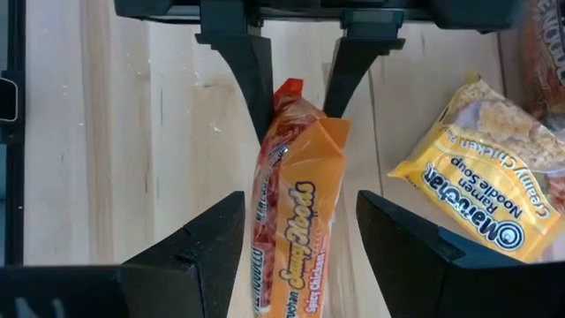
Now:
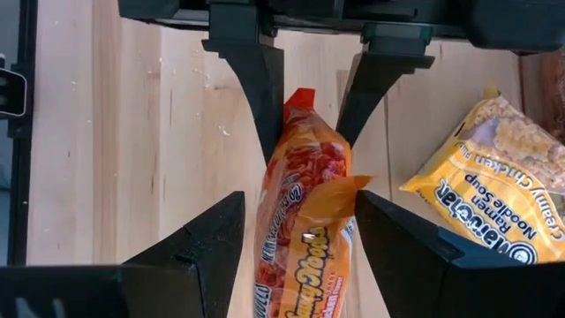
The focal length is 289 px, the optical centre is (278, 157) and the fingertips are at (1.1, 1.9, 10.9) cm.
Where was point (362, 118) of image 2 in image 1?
[345, 97]
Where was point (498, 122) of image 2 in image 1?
[480, 105]
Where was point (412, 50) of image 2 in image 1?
[386, 34]
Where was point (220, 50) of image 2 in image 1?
[212, 42]
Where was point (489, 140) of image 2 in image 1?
[473, 123]
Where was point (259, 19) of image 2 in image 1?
[246, 12]
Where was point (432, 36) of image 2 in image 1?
[403, 20]
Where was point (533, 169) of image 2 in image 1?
[516, 149]
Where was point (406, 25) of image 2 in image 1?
[380, 10]
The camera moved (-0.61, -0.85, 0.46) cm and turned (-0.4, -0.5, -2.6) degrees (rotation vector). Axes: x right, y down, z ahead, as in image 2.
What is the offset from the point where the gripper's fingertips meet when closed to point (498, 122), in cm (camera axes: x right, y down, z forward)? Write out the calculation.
Same point in image 1: (480, 105)
Lens distortion: small
Without the rotation = (480, 105) rotated by (0.4, 0.5, 2.6) degrees = (486, 112)
Shift in x = 486 - 498 = -12 px
Pixels from centre = 486 - 278 = 208 px
Depth = (focal length * move right - pixels from centre * move ahead) / shift = (289 * (-0.61) - 208 * 0.46) / (-12) = (-176.29 - 95.68) / (-12) = -271.97 / (-12) = 22.7 cm
Right of the camera: about 17.5 cm
Down from the camera: about -2.8 cm
Offset = (right, down, depth) - fingertips = (17.5, -2.8, 22.7) - (1.1, 1.9, 10.9) = (16.4, -4.7, 11.8) cm
Between the fingers? no
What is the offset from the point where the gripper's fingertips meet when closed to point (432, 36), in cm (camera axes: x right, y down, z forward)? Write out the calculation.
Same point in image 1: (403, 20)
Lens distortion: small
Without the rotation = (403, 20) rotated by (0.4, 0.5, 2.6) degrees = (413, 23)
Shift in x = 413 - 432 = -19 px
Pixels from centre = 413 - 278 = 135 px
Depth = (focal length * move right - pixels from centre * move ahead) / shift = (289 * (-0.61) - 135 * 0.46) / (-19) = (-176.29 - 62.1) / (-19) = -238.39 / (-19) = 12.5 cm
Right of the camera = (x - centre x) * depth / focal length = (432 - 278) * 12.5 / 289 = 6.7 cm
Down from the camera = (y - centre y) * depth / focal length = (36 - 157) * 12.5 / 289 = -5.2 cm
Offset = (right, down, depth) - fingertips = (6.7, -5.2, 12.5) - (1.1, 1.9, 10.9) = (5.6, -7.1, 1.6) cm
Between the fingers? no
